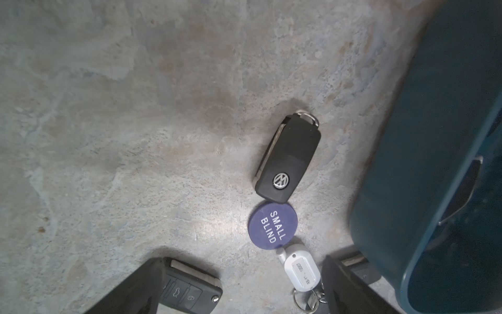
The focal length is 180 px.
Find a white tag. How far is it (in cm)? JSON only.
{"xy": [300, 272], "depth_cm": 17.0}
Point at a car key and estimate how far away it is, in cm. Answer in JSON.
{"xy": [287, 157], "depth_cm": 13.0}
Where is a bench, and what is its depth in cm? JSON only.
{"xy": [108, 108], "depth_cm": 11.1}
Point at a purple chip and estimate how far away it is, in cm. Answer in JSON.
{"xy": [272, 229], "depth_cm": 15.9}
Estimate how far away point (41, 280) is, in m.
0.134
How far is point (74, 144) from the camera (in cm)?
11.3
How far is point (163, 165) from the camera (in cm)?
12.8
